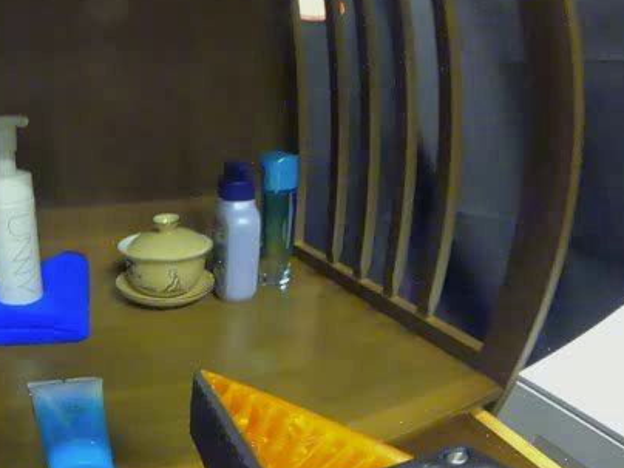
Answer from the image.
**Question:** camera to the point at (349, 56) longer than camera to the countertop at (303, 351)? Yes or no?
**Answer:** yes

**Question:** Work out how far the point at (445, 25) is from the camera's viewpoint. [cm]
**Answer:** around 33.4 cm

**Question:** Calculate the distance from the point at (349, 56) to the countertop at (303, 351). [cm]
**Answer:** around 30.3 cm

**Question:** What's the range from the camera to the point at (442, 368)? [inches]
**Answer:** around 14.7 in

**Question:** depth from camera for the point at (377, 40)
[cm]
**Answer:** around 42.0 cm

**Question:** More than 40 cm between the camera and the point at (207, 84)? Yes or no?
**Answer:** yes

